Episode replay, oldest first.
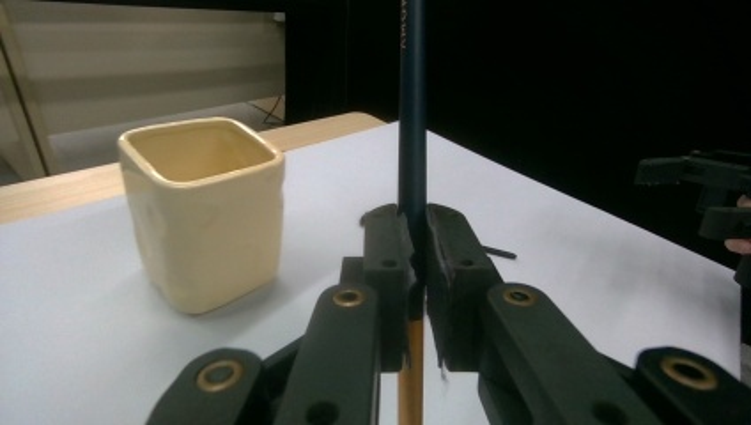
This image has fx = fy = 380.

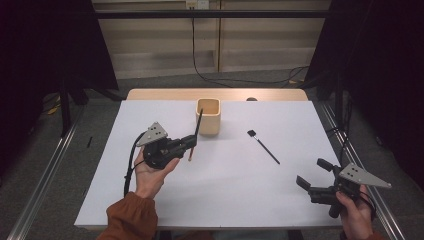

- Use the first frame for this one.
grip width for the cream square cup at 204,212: 9.8cm
